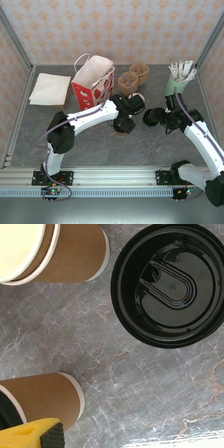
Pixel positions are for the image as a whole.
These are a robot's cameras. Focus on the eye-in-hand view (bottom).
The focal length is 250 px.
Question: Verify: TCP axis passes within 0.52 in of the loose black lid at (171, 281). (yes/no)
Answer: no

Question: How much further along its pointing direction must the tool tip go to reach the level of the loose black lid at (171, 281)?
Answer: ~12.3 cm

